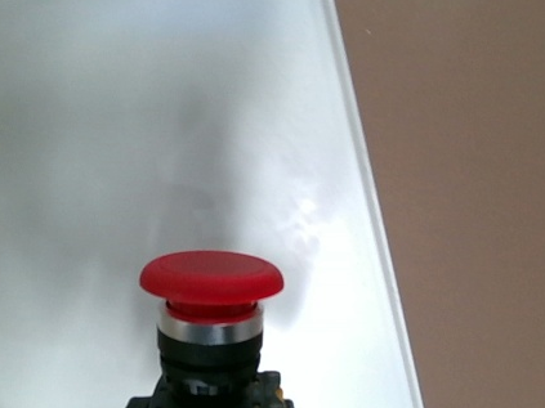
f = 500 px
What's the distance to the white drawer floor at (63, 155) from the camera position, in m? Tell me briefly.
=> From the viewpoint of this photo, the white drawer floor at (63, 155) is 0.208 m away.
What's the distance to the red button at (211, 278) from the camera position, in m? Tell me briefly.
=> From the viewpoint of this photo, the red button at (211, 278) is 0.133 m away.
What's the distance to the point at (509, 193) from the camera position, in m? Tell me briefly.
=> From the viewpoint of this photo, the point at (509, 193) is 0.367 m away.
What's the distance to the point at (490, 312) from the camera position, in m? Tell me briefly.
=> From the viewpoint of this photo, the point at (490, 312) is 0.370 m away.
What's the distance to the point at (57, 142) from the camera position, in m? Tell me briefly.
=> From the viewpoint of this photo, the point at (57, 142) is 0.207 m away.
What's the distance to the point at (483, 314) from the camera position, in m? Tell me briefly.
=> From the viewpoint of this photo, the point at (483, 314) is 0.369 m away.
